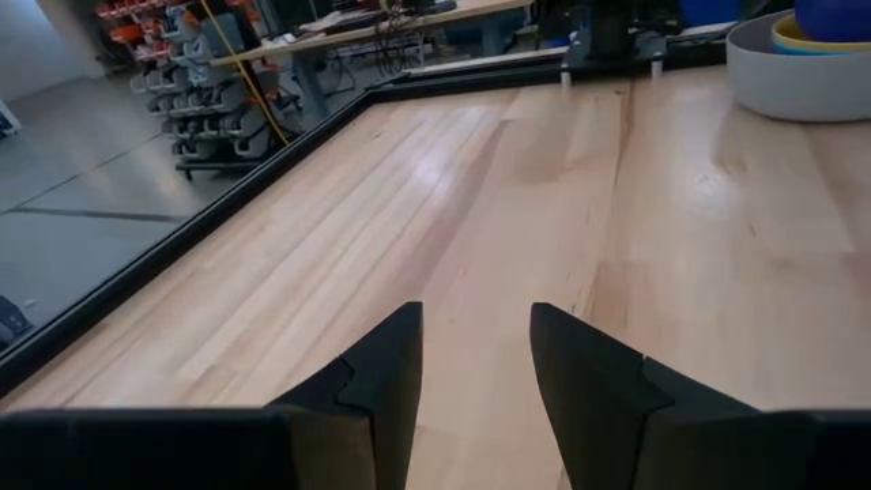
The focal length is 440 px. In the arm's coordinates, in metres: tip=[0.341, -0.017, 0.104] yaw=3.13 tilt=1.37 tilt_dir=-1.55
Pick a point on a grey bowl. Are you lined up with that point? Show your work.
Grey bowl: at (796, 85)
Spot straight below the gripper: below the image
Error right in the image ≈ 0.276 m
Error up in the image ≈ 0.292 m
Image right, in the arm's axes = (cos(yaw), sin(yaw)) = (cos(3.13), sin(3.13)) = (-1.000, 0.012)
Image up, in the arm's axes = (-sin(yaw), cos(yaw)) = (-0.012, -1.000)
Move = error right · image right + error up · image up = 0.276 · (-1.000, 0.012) + 0.292 · (-0.012, -1.000) = (-0.280, -0.289) m
New position = tip + move = (0.341, -0.017) + (-0.280, -0.289) = (0.061, -0.306) m
Length of the move = √((-0.280)² + (-0.289)²) = 0.402 m
Lined up (within 0.02 m)? 0.402 ≥ 0.02, so no
